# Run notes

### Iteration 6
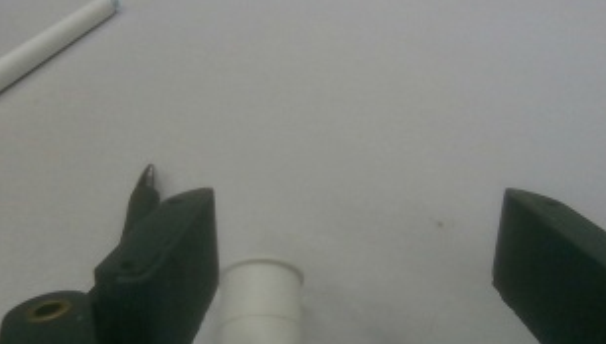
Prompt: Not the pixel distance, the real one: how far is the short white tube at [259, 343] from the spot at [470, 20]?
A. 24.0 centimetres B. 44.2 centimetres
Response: A.

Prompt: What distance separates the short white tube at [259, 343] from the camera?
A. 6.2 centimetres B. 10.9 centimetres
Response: B.

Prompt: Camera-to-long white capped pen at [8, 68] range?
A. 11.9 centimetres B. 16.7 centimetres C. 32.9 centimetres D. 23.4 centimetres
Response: D.

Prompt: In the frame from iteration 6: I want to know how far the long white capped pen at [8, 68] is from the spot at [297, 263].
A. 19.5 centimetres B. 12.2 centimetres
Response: A.


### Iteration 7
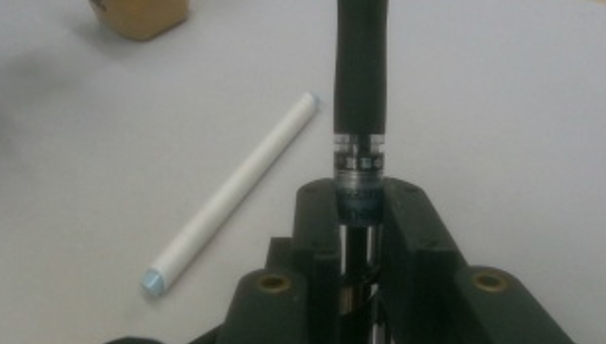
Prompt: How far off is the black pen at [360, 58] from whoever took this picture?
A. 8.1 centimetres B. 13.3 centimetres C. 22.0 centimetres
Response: A.

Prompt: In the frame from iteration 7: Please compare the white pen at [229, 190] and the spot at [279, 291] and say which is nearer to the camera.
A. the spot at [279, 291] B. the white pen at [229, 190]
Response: A.

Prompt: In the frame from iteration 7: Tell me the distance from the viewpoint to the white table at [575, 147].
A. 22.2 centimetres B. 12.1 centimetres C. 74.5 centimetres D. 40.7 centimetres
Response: A.


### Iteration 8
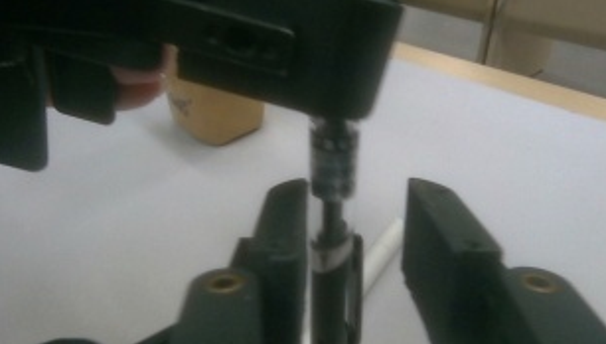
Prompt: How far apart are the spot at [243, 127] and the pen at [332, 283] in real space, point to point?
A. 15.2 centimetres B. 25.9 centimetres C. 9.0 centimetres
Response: B.

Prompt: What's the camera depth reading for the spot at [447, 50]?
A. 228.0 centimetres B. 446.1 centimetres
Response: A.

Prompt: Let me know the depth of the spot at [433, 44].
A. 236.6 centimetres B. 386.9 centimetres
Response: A.


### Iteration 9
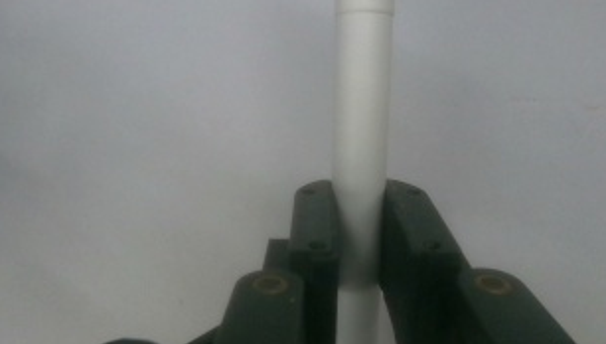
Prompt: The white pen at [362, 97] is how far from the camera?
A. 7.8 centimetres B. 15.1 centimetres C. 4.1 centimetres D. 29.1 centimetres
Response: A.


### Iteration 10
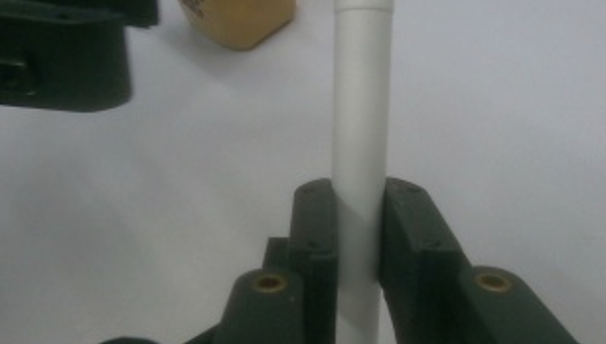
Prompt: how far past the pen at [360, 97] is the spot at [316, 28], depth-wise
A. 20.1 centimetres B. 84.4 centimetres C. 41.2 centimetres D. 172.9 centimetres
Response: A.

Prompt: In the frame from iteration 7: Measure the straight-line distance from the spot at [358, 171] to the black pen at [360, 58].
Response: 2.1 centimetres

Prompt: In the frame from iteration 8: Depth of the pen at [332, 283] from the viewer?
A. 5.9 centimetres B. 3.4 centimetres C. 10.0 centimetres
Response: C.

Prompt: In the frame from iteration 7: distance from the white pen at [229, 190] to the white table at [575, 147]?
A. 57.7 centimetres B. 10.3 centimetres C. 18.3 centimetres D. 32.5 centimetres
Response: C.

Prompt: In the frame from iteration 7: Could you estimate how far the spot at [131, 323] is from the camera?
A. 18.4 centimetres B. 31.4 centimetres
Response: A.

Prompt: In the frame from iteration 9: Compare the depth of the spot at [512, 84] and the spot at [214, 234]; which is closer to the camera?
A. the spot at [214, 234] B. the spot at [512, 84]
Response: B.

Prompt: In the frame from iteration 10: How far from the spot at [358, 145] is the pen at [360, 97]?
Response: 0.9 centimetres

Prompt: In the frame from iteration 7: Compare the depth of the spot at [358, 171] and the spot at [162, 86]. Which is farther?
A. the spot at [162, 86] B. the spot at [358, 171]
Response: A.

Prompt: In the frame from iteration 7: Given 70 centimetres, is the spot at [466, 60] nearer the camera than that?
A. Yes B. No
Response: A.

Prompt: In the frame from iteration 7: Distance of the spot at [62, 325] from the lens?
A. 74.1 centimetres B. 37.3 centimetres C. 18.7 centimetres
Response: C.

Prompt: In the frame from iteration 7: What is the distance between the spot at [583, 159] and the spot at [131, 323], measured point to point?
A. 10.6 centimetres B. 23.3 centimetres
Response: B.

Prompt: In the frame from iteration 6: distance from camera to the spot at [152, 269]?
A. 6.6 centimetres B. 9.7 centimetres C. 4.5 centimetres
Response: A.

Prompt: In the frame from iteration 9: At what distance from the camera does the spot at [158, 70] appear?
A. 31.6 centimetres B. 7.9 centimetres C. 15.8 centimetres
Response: C.

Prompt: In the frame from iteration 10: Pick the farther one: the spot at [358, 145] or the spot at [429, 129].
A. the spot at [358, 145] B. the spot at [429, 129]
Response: B.

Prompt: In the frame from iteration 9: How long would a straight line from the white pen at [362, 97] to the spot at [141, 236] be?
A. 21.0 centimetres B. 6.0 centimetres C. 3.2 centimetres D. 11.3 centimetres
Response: D.

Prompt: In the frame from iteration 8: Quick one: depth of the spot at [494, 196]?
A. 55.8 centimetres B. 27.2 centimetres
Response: B.

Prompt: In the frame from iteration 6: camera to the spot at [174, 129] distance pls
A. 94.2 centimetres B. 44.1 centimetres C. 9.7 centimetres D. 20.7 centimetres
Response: D.

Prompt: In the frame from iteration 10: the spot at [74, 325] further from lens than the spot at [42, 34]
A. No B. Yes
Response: B.

